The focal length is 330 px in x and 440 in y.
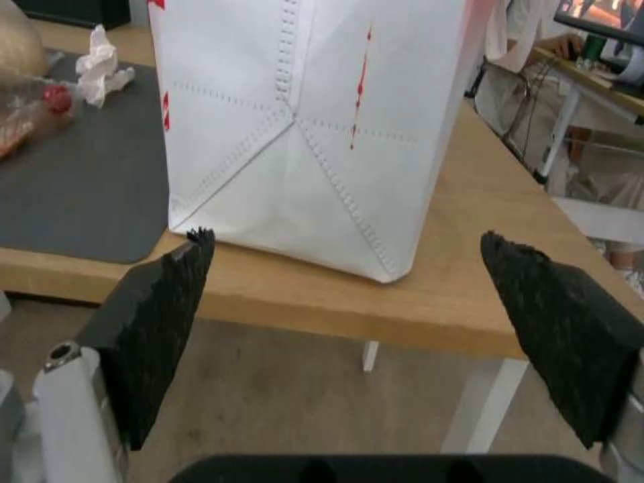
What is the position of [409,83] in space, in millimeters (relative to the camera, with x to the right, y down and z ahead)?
(55, -76, 207)

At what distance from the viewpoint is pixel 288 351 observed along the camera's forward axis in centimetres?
119.0

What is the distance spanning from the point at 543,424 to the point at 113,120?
56.49 inches

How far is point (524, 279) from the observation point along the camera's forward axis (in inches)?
4.03

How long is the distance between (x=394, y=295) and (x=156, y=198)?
23.2cm

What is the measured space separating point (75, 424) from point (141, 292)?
0.098 ft

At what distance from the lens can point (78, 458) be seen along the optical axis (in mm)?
57

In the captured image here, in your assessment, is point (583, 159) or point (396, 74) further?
point (583, 159)

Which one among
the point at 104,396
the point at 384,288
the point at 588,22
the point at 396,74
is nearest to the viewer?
the point at 104,396

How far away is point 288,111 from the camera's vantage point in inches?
8.70

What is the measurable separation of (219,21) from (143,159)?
0.659 feet

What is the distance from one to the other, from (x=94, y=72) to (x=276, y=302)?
15.00 inches

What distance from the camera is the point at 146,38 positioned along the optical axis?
2.228 feet

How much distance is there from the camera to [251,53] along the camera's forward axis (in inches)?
8.43

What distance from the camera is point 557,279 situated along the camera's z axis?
9.1 cm

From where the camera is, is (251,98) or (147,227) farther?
(147,227)

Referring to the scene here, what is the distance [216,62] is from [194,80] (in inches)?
0.83

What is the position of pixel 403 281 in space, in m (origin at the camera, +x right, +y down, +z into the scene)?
(0.067, 0.025, 0.274)

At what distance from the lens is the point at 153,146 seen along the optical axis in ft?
1.250

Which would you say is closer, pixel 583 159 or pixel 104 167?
pixel 104 167

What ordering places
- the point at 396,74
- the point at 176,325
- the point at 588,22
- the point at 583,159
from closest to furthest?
the point at 176,325
the point at 396,74
the point at 588,22
the point at 583,159

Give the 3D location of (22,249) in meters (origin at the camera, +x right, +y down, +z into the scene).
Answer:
(-0.233, 0.004, 0.251)

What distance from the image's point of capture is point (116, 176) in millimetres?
332
